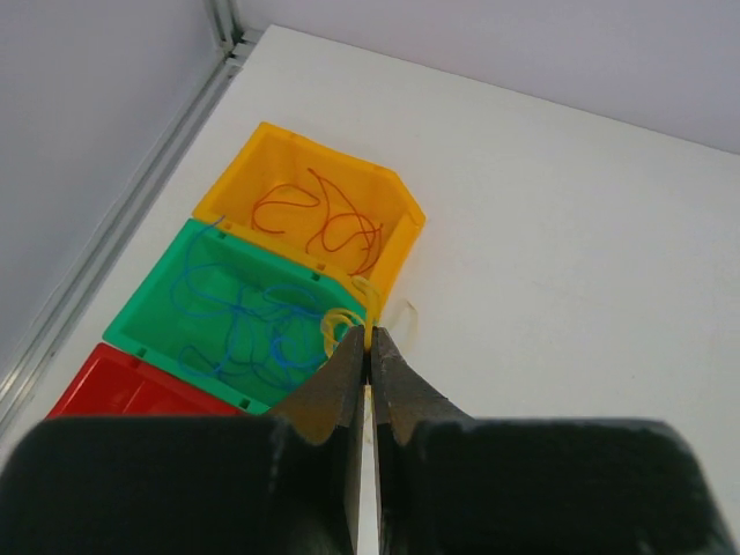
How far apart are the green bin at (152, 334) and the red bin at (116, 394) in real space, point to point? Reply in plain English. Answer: It comes to 5.3 centimeters.
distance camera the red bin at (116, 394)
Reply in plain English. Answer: I'd estimate 35.1 centimeters.
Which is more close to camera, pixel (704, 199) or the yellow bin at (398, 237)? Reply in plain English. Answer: Should be the yellow bin at (398, 237).
